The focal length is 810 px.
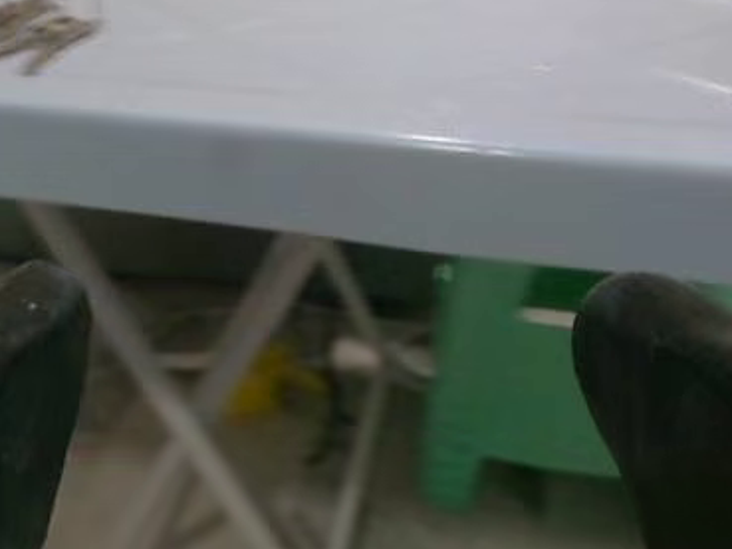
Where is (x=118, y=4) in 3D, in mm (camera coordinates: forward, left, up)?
(383, 123, 134)

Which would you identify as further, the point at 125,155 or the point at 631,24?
the point at 631,24

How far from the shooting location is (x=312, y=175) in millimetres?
288

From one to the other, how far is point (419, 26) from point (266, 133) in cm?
12.7

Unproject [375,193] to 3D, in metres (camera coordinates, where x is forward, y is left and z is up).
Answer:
(0.288, -0.003, 0.029)

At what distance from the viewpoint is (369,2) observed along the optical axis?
40.6 centimetres

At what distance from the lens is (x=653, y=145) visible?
27.3 centimetres

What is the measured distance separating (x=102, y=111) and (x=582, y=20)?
22.9 cm

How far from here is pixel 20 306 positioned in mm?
81

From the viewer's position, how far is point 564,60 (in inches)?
13.16

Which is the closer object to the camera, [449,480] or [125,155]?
[125,155]

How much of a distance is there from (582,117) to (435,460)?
80.7cm

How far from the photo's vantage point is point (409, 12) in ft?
1.293

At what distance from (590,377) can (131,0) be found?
1.168 feet

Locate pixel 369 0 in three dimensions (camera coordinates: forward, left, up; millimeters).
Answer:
(409, -1, 140)

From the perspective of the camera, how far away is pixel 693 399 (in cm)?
8.0

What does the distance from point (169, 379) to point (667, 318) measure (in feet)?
1.887

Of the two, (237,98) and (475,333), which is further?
(475,333)

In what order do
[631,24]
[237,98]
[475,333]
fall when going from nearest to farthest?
1. [237,98]
2. [631,24]
3. [475,333]

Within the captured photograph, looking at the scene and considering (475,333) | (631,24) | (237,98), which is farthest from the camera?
(475,333)

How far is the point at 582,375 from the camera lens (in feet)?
0.343

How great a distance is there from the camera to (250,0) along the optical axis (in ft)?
1.313

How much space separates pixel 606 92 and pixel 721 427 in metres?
0.249
